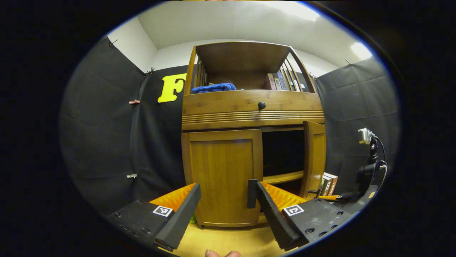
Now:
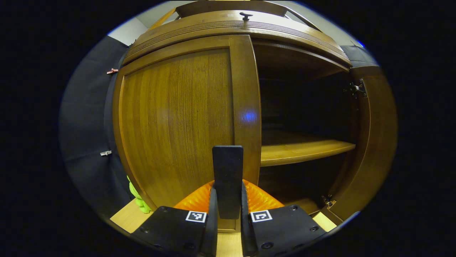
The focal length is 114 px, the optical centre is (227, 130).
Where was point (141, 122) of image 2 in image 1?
[209, 170]
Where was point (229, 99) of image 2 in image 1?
[251, 162]
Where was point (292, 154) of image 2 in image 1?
[277, 180]
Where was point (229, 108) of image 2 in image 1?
[251, 166]
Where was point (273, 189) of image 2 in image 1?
hidden
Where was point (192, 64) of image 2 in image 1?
[236, 147]
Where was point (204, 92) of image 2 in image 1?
[242, 160]
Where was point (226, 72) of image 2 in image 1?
[251, 152]
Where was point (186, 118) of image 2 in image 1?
[234, 170]
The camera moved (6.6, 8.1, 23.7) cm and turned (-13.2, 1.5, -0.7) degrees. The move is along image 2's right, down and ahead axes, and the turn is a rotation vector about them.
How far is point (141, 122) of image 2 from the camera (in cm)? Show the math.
Same point in image 1: (209, 170)
Lens distortion: too large to triangulate
Estimated depth ≈ 14.3 cm
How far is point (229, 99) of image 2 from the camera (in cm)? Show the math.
Same point in image 1: (251, 162)
Lens distortion: too large to triangulate
Estimated depth ≈ 13.6 cm
